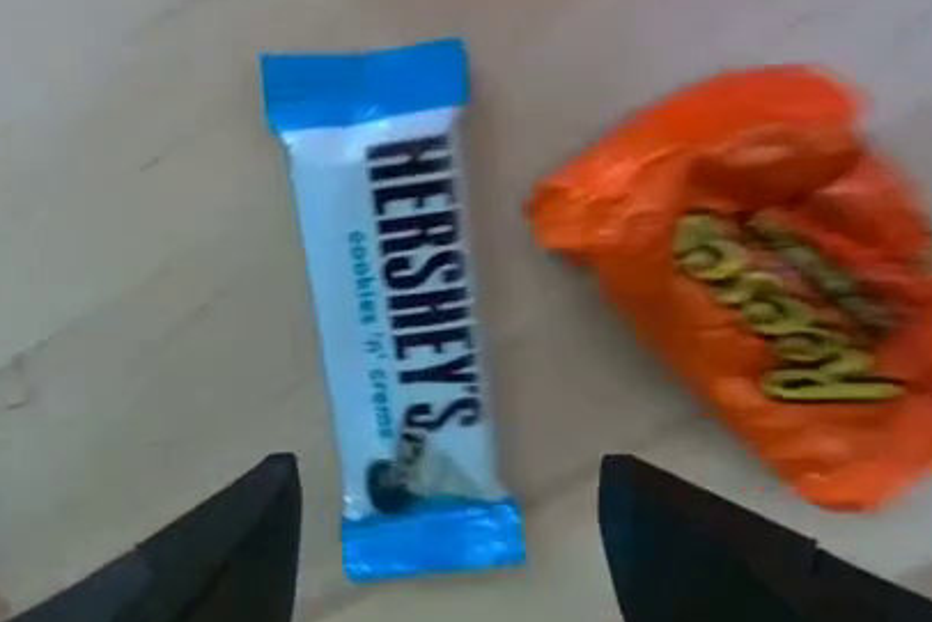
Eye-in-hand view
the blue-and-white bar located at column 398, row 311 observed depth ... 128 mm
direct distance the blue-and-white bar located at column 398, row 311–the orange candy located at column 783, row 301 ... 63 mm
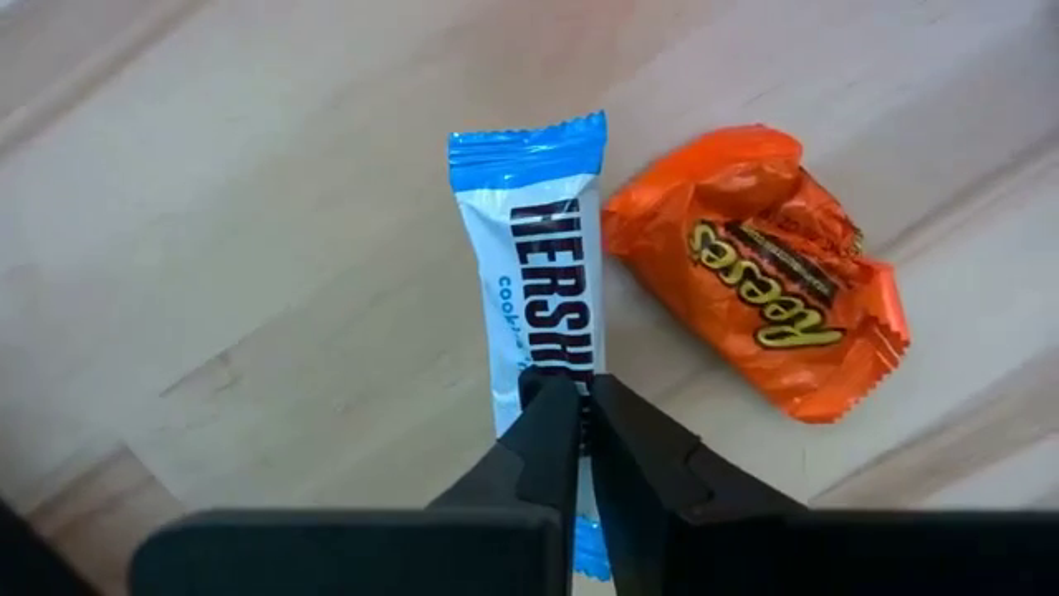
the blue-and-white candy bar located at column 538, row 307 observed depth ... 104 mm
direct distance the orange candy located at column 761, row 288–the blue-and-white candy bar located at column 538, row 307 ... 60 mm
